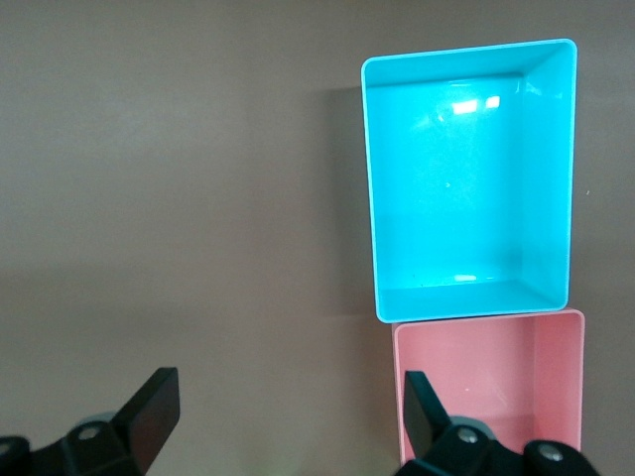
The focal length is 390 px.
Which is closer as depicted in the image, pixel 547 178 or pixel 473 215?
pixel 547 178

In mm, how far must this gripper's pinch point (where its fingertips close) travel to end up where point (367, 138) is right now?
348

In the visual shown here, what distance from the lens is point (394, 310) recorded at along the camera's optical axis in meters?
0.519

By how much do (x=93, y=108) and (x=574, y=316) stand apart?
0.727 metres

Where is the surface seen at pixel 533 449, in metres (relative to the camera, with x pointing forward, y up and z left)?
(0.098, -0.054, -0.055)

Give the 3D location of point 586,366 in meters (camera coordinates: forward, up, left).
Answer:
(0.602, -0.201, -0.423)

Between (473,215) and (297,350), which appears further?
(297,350)

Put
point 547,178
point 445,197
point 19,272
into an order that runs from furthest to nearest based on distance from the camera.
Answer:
point 19,272 > point 445,197 > point 547,178

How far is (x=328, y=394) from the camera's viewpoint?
0.625 m

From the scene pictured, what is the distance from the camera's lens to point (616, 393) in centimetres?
60.8

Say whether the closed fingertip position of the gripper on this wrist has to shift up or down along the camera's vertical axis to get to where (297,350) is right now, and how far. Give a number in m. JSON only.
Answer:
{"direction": "down", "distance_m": 0.117}

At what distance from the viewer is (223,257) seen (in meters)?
0.587

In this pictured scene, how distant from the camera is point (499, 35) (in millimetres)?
516

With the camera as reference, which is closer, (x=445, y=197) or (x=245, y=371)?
(x=445, y=197)

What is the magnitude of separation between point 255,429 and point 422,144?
531 millimetres

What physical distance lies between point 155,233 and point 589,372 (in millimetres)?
714

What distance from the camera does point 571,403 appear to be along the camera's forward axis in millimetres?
529

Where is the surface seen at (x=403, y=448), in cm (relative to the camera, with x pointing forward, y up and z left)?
(58.2, -32.0, -12.7)

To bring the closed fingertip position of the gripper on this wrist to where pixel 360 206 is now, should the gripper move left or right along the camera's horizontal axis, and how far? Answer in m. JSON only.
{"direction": "right", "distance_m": 0.071}

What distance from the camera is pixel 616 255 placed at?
1.858 ft

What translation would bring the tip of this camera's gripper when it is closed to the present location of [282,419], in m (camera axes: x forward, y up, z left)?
(0.472, -0.241, 0.052)

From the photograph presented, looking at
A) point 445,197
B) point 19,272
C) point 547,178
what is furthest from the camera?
point 19,272

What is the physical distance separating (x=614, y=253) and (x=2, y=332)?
969mm

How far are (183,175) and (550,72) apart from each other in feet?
1.667

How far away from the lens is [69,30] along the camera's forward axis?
53.2cm

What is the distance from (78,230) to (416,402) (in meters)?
0.615

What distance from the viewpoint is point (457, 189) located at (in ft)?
1.831
